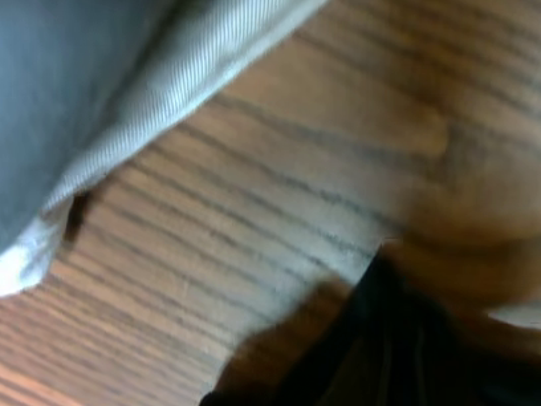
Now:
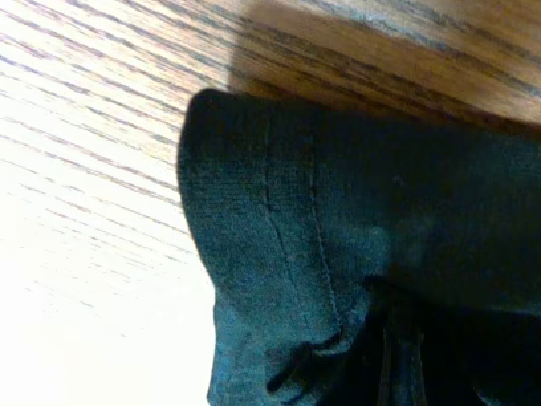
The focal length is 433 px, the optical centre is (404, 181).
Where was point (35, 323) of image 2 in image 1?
out of view
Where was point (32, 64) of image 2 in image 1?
[83, 370]
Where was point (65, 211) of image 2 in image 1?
out of view
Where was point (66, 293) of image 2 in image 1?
out of view
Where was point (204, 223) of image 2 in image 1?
out of view
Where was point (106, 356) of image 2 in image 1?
out of view
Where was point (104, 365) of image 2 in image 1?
out of view
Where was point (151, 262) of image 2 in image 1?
out of view
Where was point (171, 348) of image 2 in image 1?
out of view
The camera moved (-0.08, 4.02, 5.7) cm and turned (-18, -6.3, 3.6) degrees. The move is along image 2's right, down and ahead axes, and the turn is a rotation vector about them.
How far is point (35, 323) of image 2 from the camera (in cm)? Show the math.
Same point in image 1: out of view, so can't triangulate
Depth by eye ≈ 16.2 cm
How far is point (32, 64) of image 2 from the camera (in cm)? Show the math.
Same point in image 1: (83, 370)
Lens distortion: too large to triangulate
Depth by eye ≈ 8.3 cm
